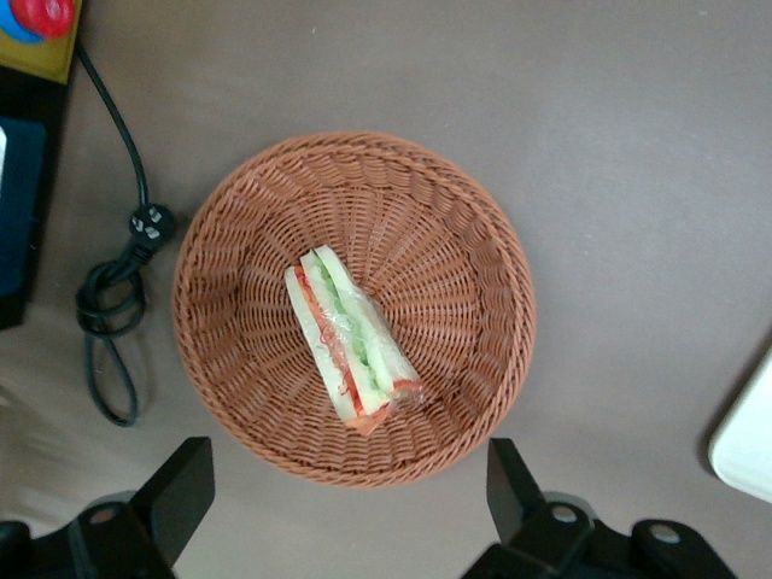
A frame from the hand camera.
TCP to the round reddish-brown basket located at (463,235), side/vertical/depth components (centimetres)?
right: 7.4 cm, then up: 6.4 cm, then forward: 23.2 cm

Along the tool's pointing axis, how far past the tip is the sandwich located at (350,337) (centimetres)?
17.3 cm

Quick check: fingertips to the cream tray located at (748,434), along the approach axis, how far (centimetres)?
23.3 cm

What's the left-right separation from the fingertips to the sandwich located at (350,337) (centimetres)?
left: 1.5 cm

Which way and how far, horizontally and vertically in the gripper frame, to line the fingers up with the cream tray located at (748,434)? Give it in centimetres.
right: 33.3 cm, then down: 11.2 cm

